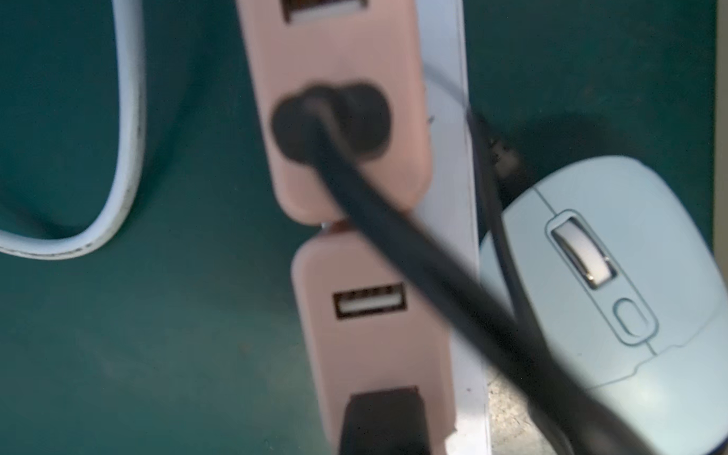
What distance is the spot at 293,330 from the camera at?

Approximately 140 mm

What's the depth to the spot at 142,290?

Approximately 146 mm

Give the depth of the spot at 294,428 relative to the camera.

Approximately 145 mm

What's the distance from my viewpoint to the spot at 90,194?

Approximately 144 mm

